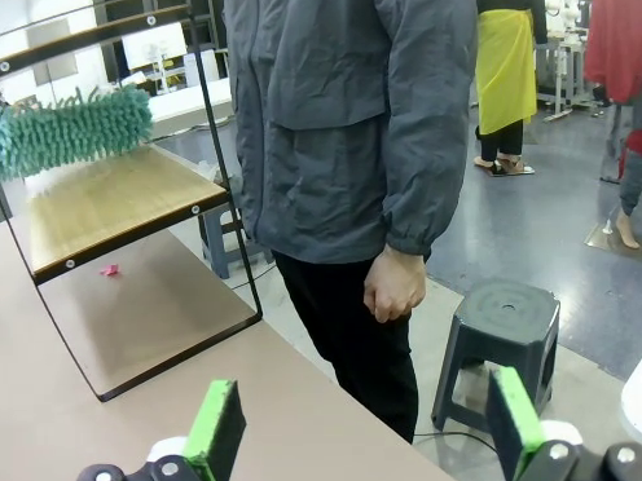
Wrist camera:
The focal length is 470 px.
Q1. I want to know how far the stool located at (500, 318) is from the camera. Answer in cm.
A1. about 112.6 cm

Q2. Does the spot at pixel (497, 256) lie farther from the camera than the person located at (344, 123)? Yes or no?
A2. yes

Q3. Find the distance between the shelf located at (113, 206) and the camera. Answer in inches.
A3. about 18.2 in

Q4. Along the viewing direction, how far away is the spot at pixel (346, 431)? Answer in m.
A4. about 0.379 m

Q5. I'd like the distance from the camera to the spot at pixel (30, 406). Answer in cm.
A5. about 43.2 cm

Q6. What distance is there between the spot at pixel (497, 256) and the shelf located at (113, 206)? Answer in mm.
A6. about 1887 mm

